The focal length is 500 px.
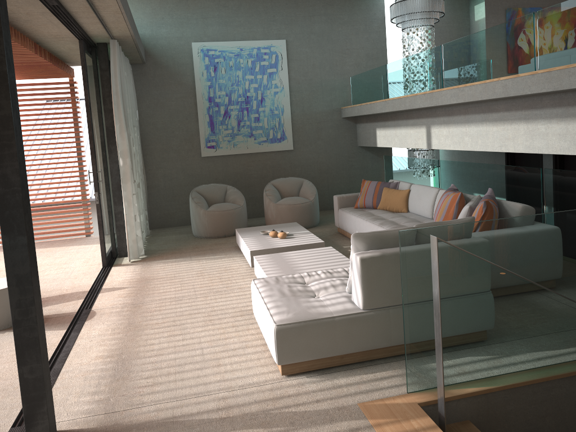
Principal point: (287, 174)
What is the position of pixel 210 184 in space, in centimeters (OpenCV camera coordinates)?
(-131, 18, 844)

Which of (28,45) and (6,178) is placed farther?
(28,45)

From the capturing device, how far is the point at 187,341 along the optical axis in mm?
3919

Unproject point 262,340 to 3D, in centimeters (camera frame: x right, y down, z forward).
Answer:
(-20, 129, 384)

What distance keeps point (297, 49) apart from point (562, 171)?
17.8ft

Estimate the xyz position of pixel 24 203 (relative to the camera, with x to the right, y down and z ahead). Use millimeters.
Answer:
(-1380, 152, 2604)

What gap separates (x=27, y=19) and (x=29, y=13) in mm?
273

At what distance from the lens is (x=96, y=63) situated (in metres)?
6.73

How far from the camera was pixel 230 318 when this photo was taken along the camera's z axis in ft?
14.3

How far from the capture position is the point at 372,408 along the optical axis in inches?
111

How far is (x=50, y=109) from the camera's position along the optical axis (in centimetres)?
853

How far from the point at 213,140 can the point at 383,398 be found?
674 cm

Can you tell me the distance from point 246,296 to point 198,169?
4558 mm

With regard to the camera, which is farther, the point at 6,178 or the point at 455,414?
the point at 455,414

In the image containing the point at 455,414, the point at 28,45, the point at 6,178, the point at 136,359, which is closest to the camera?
the point at 6,178

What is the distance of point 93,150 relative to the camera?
6.31 metres

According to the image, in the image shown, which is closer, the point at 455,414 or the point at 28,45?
the point at 455,414

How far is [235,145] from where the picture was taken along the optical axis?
918 centimetres

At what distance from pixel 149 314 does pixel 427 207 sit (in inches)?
138

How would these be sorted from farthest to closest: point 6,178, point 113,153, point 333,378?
point 113,153, point 333,378, point 6,178

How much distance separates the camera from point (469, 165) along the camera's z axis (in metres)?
6.94

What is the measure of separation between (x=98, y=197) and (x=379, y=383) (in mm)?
4551

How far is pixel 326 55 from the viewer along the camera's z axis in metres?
9.47
